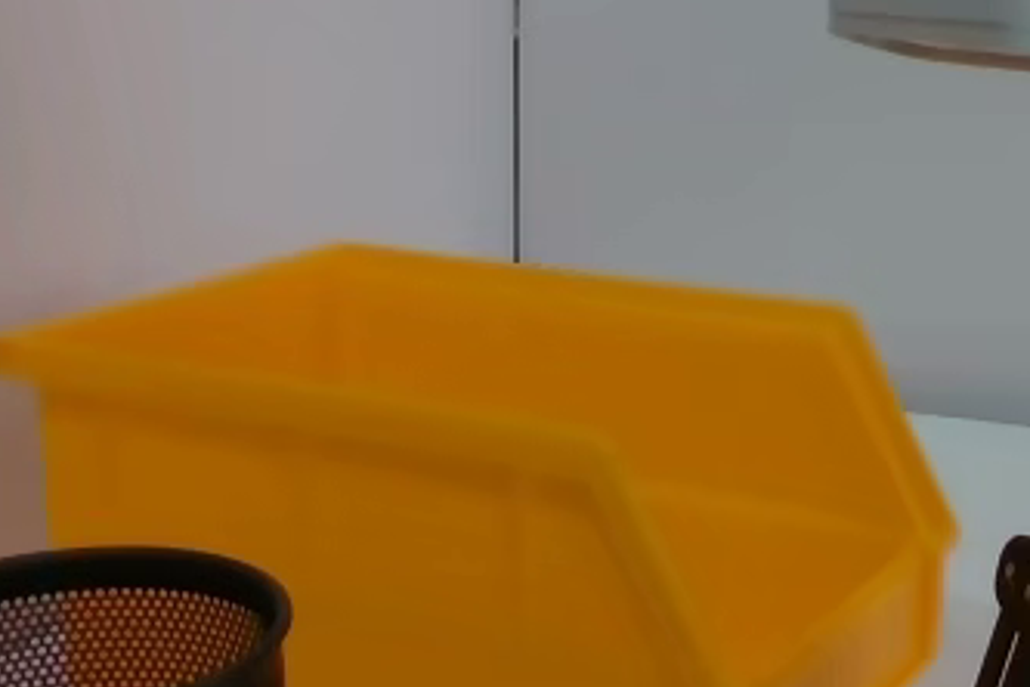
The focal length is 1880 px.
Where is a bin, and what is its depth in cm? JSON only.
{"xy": [607, 540], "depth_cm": 42.0}
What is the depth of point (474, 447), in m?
0.431
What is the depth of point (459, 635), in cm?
44.9
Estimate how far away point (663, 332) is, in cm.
55.1
